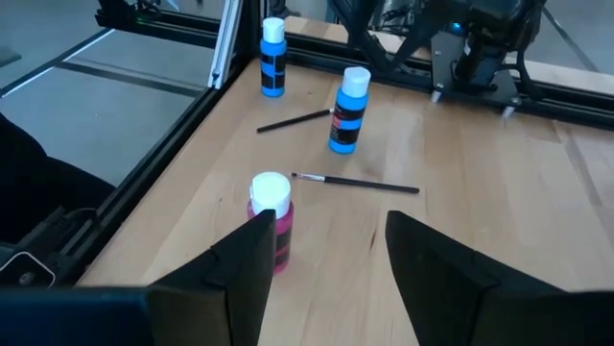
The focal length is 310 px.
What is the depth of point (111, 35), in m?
2.225
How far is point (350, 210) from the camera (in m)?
0.321
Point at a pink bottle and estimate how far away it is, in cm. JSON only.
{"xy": [270, 188], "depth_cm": 20.6}
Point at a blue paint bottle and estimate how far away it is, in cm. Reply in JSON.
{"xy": [352, 94], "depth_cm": 31.9}
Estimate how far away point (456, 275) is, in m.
0.066
